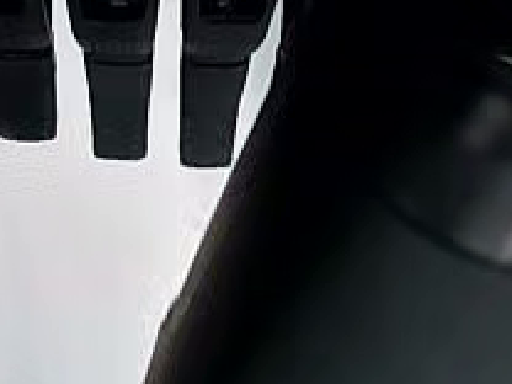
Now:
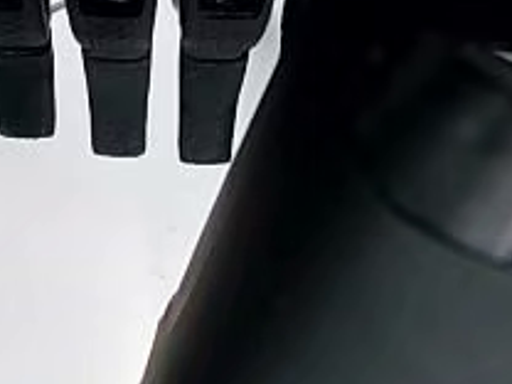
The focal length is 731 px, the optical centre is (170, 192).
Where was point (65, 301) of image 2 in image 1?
[114, 247]
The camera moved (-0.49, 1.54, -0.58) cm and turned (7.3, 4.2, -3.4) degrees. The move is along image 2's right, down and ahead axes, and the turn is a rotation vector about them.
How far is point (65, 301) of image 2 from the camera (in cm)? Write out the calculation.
Match in image 1: (114, 247)
Lens distortion: small
Corrected for the turn = (114, 247) rotated by (-7.3, -4.2, 3.4) degrees = (52, 338)
Shift in y = 338 - 301 = 37 px
Pixels from centre = 338 - 192 = 146 px
Depth = (focal length * move down - pixels from centre * move ahead) / shift = (731 * 1.54 - 146 * (-0.58)) / 37 = (1125.74 - (-84.68)) / 37 = 1210.42 / 37 = 32.7 cm
